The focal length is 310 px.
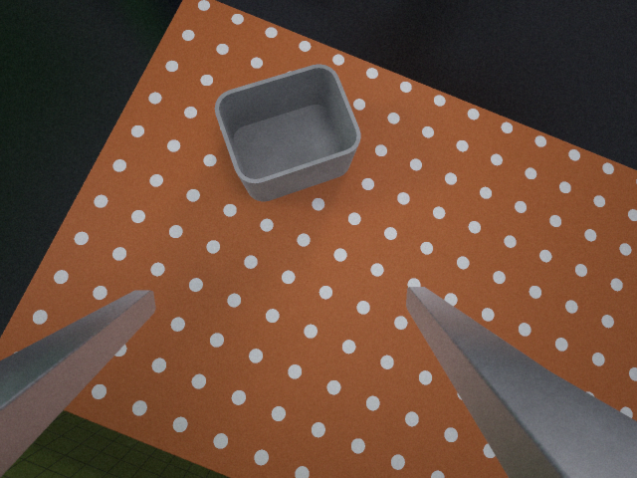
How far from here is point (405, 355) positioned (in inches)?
16.98

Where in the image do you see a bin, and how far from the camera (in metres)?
(289,131), 0.463 metres

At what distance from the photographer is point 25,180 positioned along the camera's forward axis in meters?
1.340

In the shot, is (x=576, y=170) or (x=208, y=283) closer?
(x=208, y=283)

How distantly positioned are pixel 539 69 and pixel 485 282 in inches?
65.29

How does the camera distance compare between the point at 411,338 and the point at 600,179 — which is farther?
the point at 600,179

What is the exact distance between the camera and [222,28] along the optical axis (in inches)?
19.05

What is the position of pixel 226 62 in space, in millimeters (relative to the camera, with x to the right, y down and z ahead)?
(-140, -268, 476)

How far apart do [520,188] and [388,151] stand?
0.207 m

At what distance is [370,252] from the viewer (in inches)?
17.65

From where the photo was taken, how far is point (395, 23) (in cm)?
154.2

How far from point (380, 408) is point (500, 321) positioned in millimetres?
208

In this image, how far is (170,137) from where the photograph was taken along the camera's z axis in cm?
45.5

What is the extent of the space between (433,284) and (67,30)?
194.6 centimetres

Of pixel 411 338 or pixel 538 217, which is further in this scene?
pixel 538 217

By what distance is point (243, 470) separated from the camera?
1.314 feet

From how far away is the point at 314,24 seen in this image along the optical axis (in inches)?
59.72

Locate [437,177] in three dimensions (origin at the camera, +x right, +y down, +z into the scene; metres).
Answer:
(0.178, -0.092, 0.469)
